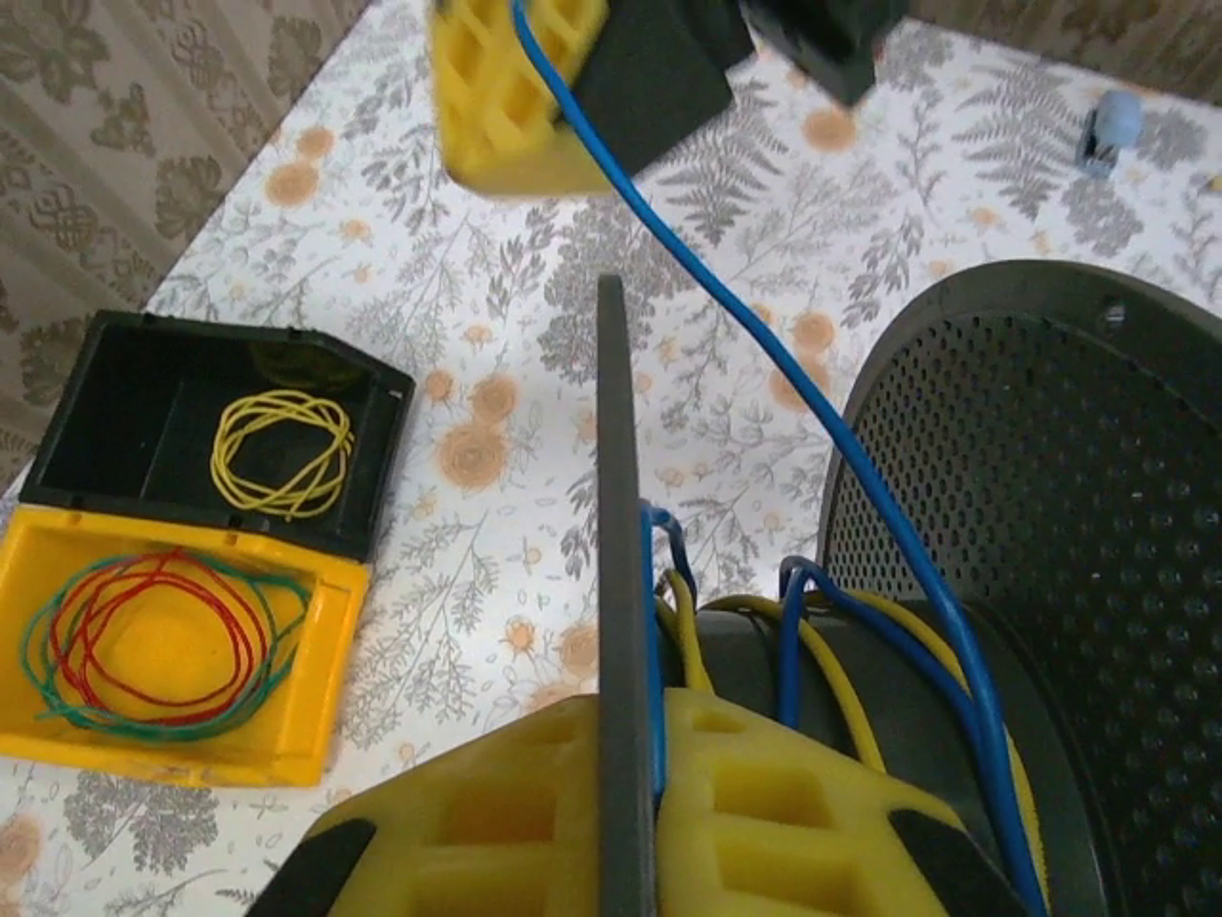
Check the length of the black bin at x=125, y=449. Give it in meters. Maybe 0.185 m.
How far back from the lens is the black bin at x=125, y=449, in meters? Somewhere near 0.458 m.
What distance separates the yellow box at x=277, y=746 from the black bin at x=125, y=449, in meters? Best guess: 0.215 m.
